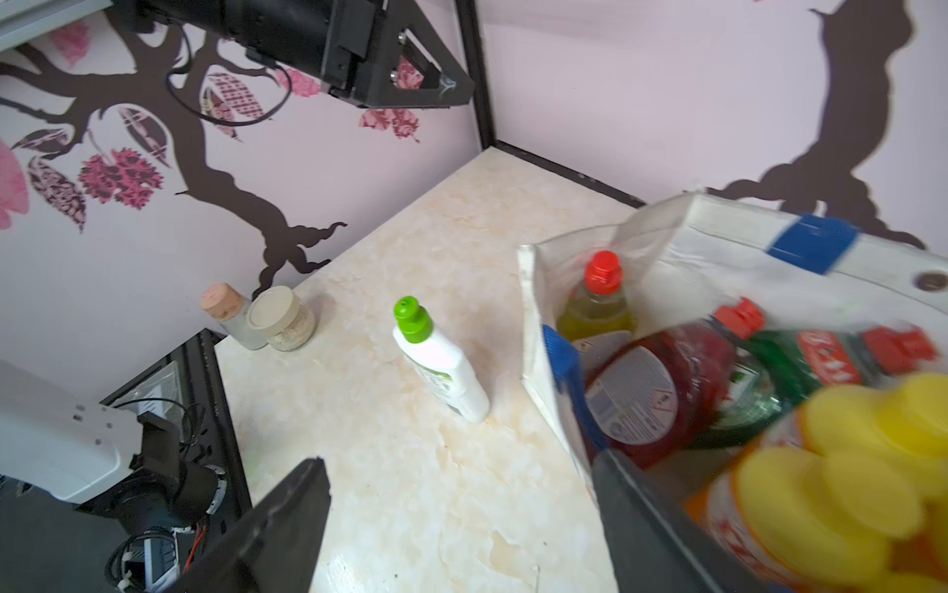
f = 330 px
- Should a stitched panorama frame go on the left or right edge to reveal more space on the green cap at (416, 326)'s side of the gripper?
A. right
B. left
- B
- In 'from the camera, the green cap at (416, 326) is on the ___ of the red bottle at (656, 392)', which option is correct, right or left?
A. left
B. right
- A
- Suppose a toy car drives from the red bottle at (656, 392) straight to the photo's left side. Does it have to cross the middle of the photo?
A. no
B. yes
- B
